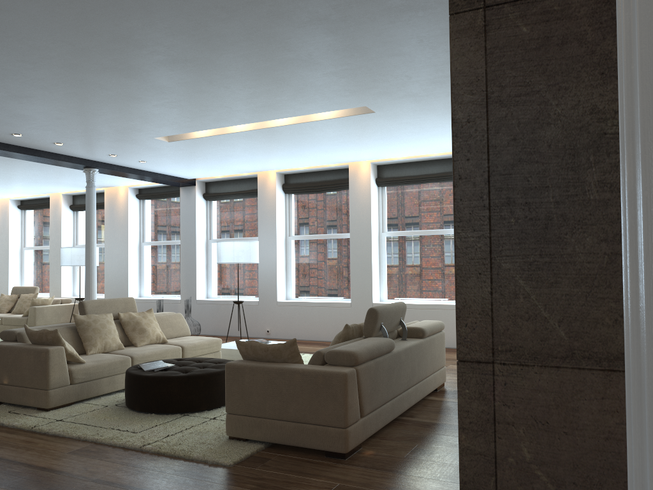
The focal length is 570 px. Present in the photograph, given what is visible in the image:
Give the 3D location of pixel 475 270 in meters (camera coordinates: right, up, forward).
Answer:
(0.42, -0.07, 1.61)

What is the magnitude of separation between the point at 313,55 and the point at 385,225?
5328mm

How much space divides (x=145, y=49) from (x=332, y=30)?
4.86ft

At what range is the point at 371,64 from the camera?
478 centimetres

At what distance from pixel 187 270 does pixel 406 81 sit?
23.2 ft

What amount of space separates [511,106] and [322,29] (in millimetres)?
2797

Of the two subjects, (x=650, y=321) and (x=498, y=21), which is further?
(x=498, y=21)

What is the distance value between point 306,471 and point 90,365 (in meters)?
2.92

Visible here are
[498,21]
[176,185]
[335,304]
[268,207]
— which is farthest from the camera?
[176,185]

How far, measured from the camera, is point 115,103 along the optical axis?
580 centimetres

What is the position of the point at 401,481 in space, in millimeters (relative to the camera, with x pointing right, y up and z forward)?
(450, -1419, 3397)

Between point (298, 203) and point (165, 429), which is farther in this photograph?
point (298, 203)

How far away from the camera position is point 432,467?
3612 mm

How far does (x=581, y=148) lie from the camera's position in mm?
1490

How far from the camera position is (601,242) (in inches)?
57.6

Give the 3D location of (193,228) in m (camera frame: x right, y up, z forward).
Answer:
(-2.59, 0.33, 11.03)

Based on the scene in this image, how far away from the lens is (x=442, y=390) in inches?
230

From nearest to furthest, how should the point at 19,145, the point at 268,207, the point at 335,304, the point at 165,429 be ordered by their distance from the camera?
1. the point at 165,429
2. the point at 19,145
3. the point at 335,304
4. the point at 268,207

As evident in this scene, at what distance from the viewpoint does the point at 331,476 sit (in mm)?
3494

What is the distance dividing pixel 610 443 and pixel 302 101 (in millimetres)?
4911

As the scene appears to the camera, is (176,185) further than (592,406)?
Yes

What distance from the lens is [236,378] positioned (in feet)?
13.7

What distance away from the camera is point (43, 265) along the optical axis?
13.5m
